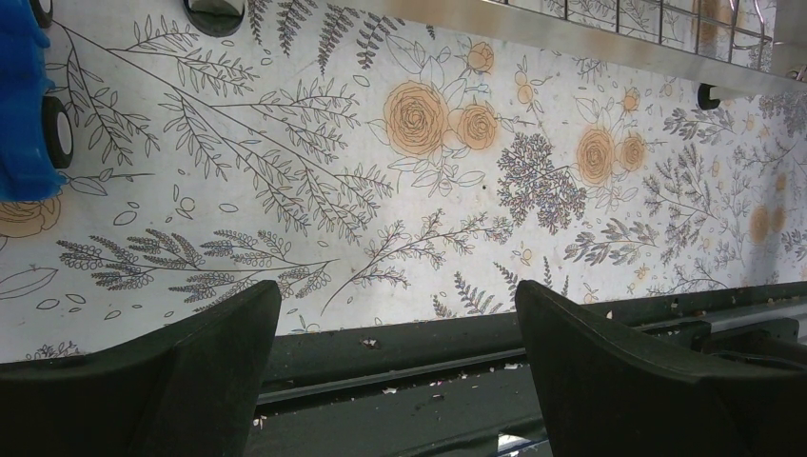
[INFO] the blue toy car at x=34, y=121 sideways correction: left: 0.114 meters
[INFO] gripper advance to level with the blue toy car at x=34, y=121: 0.027 meters
